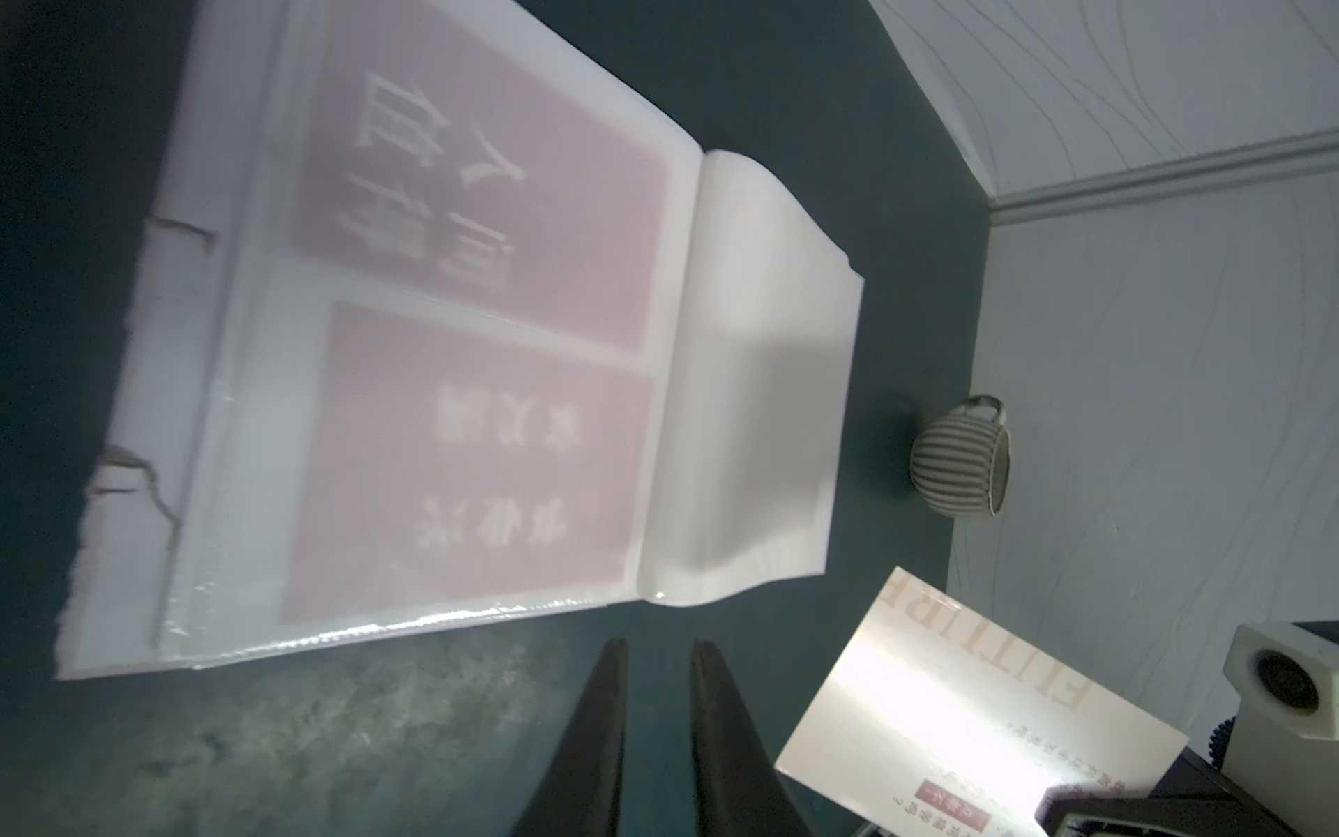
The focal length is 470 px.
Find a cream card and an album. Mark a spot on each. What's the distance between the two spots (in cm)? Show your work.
Cream card: at (964, 717), depth ~ 20.3 cm
Album: at (471, 326), depth ~ 18.0 cm
Offset across the image ~ 25.7 cm
Depth offset = 20.3 - 18.0 = 2.3 cm
Straight-line distance = sqrt(offset across the image**2 + depth offset**2) = sqrt(25.7**2 + 2.3**2) = 25.8 cm
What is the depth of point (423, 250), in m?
0.17
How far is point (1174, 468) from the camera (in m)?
0.54
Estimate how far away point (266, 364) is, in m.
0.14
